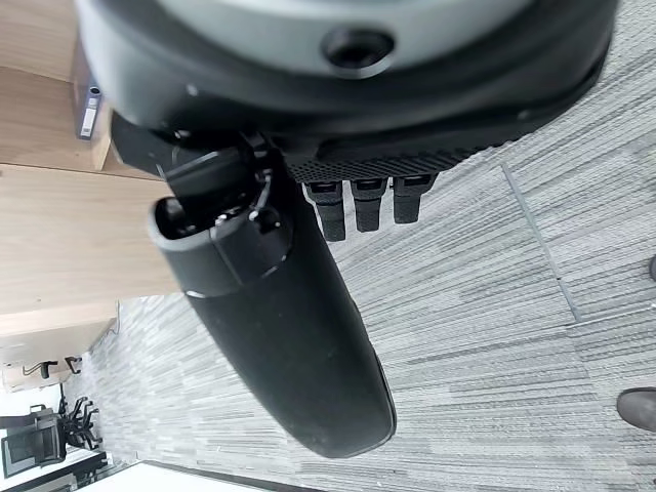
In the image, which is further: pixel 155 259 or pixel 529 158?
pixel 155 259

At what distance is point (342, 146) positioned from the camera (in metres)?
0.065

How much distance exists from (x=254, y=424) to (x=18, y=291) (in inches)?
34.20

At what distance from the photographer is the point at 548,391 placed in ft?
1.794

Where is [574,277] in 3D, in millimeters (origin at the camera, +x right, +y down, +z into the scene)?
(413, 34, 512)

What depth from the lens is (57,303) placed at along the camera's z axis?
891 mm

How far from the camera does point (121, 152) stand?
0.065 m

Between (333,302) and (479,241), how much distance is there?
2.022ft

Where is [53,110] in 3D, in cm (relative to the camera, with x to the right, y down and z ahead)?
(-83.9, -45.4, 95.9)

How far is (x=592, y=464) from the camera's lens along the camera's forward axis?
0.512 meters

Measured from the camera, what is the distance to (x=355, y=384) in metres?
0.071

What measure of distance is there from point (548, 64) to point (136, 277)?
1.189 metres

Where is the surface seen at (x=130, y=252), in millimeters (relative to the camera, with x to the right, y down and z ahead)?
(-639, -14, 1026)

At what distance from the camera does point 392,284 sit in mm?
740

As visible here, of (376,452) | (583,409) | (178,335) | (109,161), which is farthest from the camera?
(178,335)

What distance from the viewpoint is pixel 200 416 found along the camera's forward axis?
158.0cm

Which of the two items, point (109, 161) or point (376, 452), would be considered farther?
point (109, 161)

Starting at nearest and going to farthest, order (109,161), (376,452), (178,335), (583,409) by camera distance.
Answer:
(583,409), (376,452), (109,161), (178,335)

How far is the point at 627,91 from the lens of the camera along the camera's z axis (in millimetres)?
452

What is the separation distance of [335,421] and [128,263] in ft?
3.766

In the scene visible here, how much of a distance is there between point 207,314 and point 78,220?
1.139m

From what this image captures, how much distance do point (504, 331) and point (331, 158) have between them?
0.637m

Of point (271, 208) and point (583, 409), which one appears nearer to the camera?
point (271, 208)
